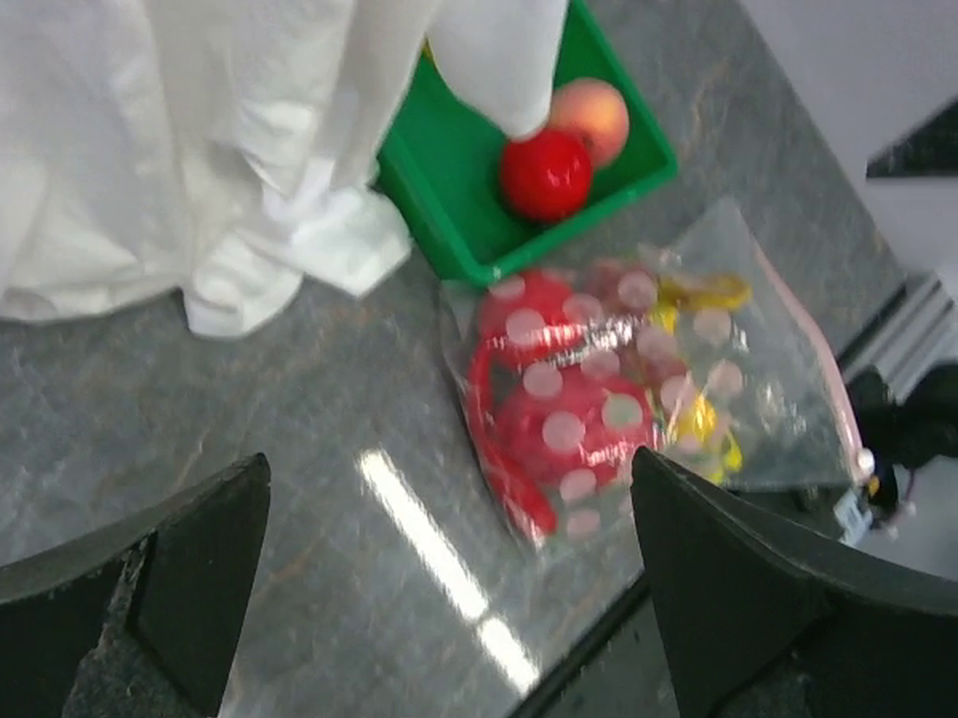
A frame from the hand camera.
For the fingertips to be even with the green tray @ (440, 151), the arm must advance 40 centimetres.
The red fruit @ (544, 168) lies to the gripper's right.
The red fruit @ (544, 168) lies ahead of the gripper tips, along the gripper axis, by 35 centimetres.
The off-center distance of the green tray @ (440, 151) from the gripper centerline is 1 centimetre to the left.
